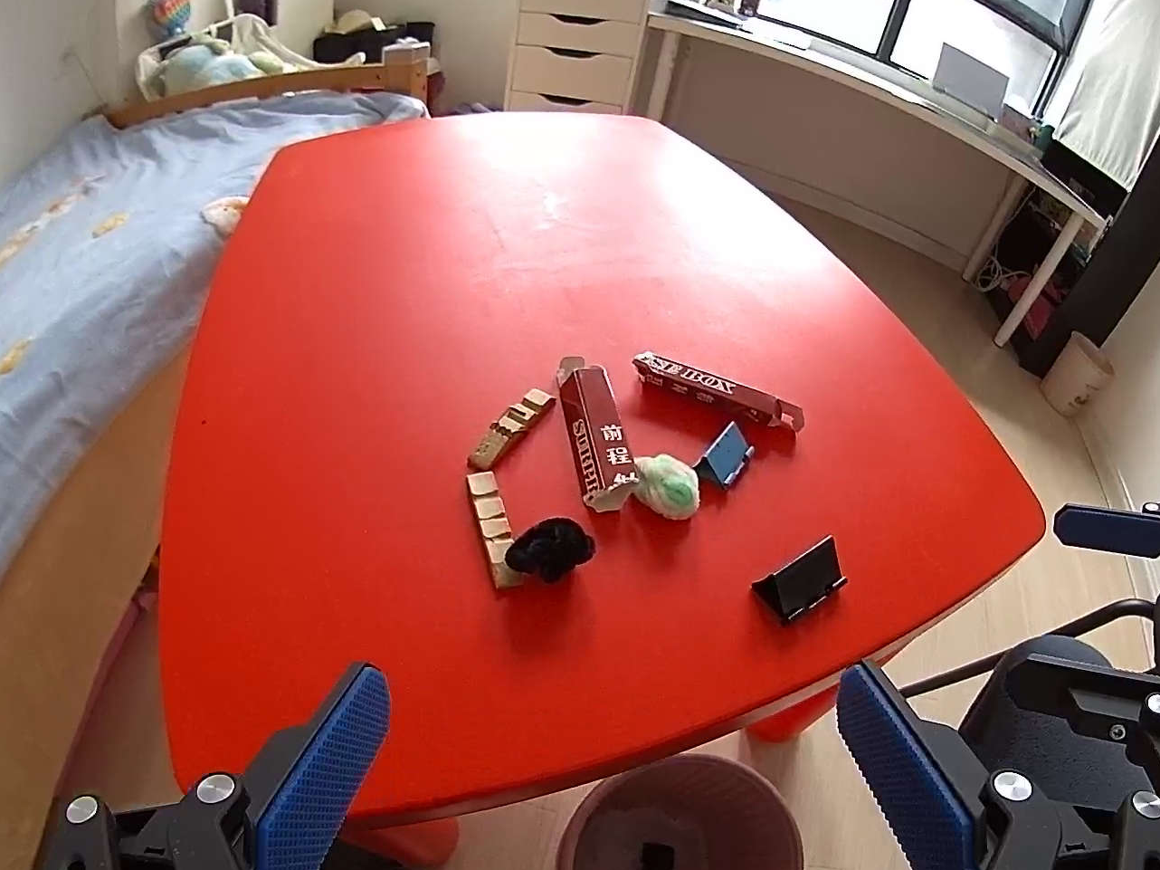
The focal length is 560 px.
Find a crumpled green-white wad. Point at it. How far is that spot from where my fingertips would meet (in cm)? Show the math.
Where the fingertips would meet: at (612, 662), depth ≈ 13.1 cm
Crumpled green-white wad: at (667, 486), depth ≈ 23.9 cm
Forward = object depth - fingertip depth = 23.9 - 13.1 = 10.8 cm
Right of the fingertips ≈ 2.3 cm
Down from the fingertips ≈ -4.8 cm
Total distance = √(forward² + right² + down²) = √(10.8² + 2.3² + (-4.8)²) = 12.0 cm
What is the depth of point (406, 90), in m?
0.698
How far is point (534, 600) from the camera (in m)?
0.218
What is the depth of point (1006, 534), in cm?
28.5
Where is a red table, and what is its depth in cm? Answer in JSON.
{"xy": [445, 285], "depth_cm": 33.1}
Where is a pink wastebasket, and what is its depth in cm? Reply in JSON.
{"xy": [680, 865], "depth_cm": 53.8}
